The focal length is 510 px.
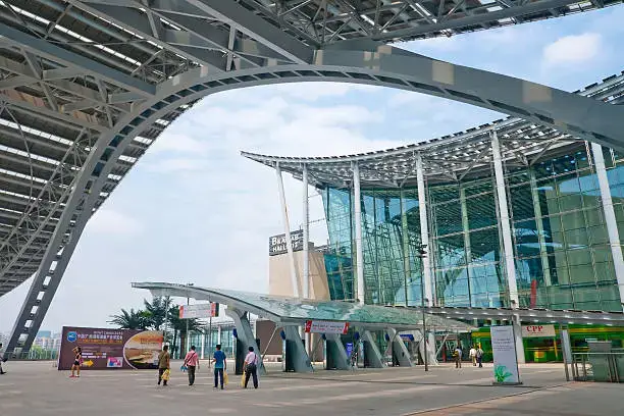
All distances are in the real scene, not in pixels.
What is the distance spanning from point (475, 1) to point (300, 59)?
17.4 ft

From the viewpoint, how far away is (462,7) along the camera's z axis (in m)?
14.3

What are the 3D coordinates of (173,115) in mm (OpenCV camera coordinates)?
(-8562, -5719, 31656)

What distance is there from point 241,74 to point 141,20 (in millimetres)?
3940

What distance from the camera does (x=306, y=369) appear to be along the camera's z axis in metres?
25.8

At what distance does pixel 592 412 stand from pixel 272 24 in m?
13.2

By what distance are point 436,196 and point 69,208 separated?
37.8 metres

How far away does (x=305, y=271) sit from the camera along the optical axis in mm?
56031

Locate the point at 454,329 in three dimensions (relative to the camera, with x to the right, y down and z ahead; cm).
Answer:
(964, 826, 3462)

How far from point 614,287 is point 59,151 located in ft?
140

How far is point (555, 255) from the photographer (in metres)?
45.0

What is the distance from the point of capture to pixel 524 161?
4959cm

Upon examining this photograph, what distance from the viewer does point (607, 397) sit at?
40.8 feet

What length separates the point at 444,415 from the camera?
9680mm

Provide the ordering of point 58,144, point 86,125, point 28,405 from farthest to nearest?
point 58,144
point 86,125
point 28,405

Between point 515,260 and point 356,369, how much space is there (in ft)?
78.1

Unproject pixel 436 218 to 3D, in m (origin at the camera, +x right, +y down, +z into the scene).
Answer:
(13.51, 1.16, 55.25)

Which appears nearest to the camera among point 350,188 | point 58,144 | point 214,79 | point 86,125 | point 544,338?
point 214,79

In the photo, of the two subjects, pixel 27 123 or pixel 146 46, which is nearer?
pixel 146 46

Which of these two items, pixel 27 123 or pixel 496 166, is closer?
pixel 27 123

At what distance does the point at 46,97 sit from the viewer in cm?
2612

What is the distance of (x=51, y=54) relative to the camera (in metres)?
19.5

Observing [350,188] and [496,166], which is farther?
[350,188]
